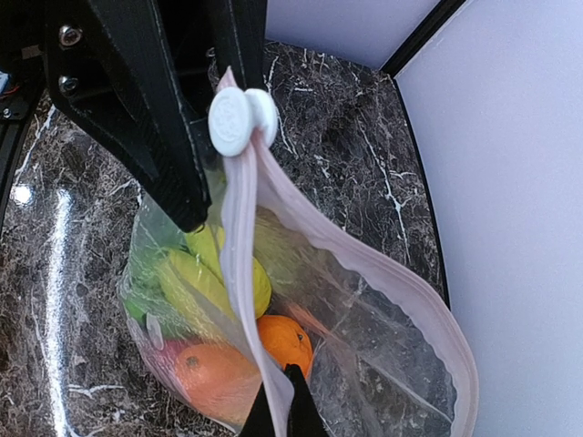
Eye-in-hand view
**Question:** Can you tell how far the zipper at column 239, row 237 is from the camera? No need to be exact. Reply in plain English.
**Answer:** Looks like 72 mm.

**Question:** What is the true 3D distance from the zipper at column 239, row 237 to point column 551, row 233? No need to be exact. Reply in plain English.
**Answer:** Around 499 mm.

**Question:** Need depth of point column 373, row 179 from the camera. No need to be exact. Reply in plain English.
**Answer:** Estimated at 530 mm.

